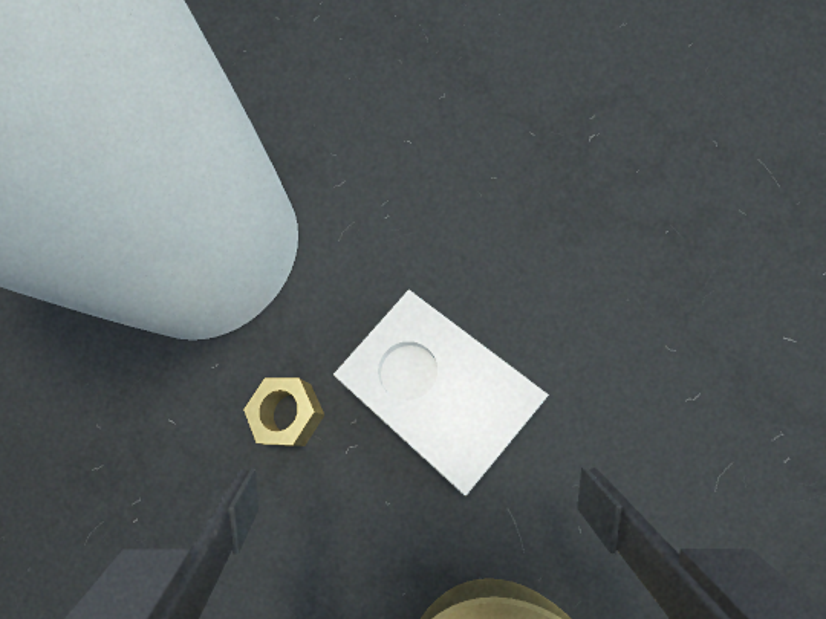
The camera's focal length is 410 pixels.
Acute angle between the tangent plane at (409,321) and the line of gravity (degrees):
90
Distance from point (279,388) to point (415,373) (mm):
69
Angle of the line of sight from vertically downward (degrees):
21
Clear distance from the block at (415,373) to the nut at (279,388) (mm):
18
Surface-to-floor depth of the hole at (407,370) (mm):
8
